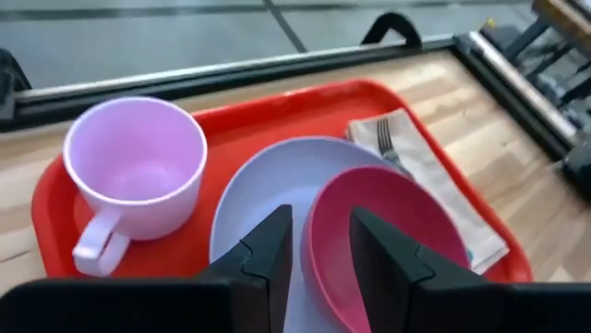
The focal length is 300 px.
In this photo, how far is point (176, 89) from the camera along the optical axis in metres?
0.359

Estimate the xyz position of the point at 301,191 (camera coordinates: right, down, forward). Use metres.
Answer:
(0.004, 0.026, 0.341)

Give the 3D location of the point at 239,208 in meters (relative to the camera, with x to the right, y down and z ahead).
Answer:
(-0.057, 0.038, 0.292)

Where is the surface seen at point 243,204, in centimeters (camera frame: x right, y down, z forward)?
(-5.4, 3.5, 29.6)

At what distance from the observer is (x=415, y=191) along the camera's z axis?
283mm

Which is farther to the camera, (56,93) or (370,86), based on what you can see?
(370,86)

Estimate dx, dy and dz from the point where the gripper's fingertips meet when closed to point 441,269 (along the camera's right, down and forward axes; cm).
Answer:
(2.0, 0.2, -4.7)

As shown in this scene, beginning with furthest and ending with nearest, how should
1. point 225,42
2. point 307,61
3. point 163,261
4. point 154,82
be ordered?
1. point 225,42
2. point 307,61
3. point 154,82
4. point 163,261

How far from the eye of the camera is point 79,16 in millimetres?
1577

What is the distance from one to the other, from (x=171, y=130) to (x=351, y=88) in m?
0.291

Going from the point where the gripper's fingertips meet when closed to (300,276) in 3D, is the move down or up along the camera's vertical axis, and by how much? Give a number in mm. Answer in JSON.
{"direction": "down", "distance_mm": 83}

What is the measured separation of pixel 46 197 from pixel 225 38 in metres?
1.887

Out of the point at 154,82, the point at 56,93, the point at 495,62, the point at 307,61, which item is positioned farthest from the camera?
the point at 495,62

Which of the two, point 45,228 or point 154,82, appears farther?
point 154,82

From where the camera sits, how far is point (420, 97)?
53.4cm

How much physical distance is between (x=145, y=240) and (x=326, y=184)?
171 millimetres

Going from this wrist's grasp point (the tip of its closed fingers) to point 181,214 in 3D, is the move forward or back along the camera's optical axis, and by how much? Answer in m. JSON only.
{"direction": "forward", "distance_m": 0.136}

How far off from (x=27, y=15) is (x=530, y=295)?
2133mm

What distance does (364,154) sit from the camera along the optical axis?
0.358 metres

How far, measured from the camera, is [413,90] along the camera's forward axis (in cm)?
53.9

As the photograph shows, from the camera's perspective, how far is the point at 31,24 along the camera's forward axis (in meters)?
1.453

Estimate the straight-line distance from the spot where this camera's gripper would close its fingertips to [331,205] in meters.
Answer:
0.171

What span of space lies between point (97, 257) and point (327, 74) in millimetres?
402

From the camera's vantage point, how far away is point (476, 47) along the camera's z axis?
2.294ft

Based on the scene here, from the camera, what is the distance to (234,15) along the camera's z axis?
207.1 cm

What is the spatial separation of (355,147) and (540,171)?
425 mm

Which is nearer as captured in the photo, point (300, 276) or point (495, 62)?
point (300, 276)
